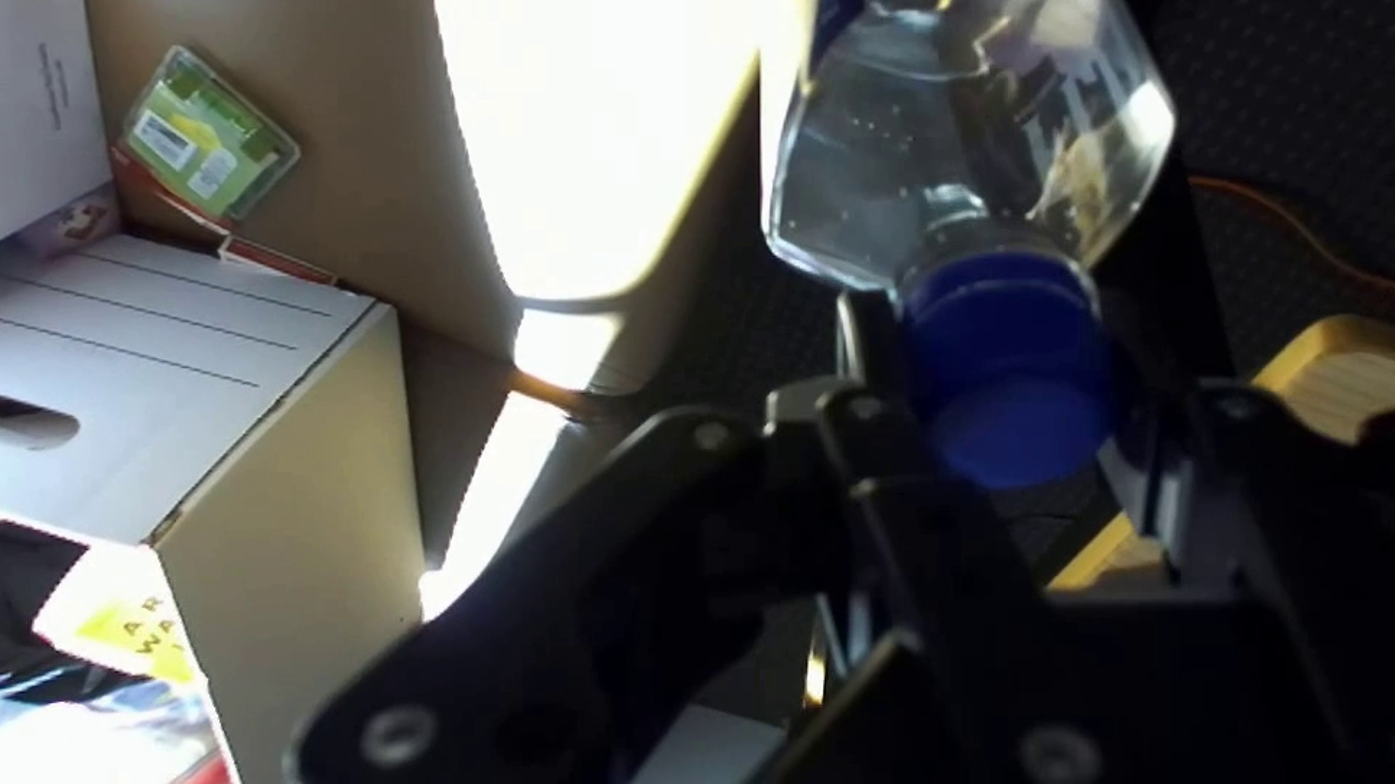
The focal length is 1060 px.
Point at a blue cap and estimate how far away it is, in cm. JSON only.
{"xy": [1002, 331], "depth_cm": 14.9}
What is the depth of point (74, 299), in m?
0.788
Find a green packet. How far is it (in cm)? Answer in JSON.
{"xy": [205, 143], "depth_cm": 70.5}
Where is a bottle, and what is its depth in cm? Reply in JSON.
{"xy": [976, 124], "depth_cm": 17.6}
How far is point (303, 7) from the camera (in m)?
0.641
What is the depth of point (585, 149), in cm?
69.2
